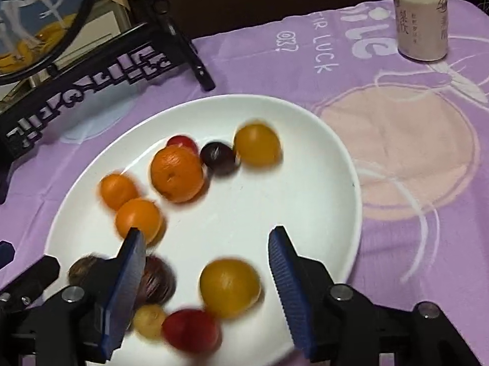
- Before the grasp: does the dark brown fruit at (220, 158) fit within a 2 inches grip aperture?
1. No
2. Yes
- 2.
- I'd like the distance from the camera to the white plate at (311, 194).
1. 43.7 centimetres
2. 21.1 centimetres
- 2.
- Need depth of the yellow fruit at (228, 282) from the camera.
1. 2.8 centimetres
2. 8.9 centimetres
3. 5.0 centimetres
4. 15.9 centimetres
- 4.
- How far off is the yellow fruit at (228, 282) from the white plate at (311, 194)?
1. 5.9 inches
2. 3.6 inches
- 2.
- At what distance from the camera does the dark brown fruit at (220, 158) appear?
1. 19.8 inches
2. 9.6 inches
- 2.
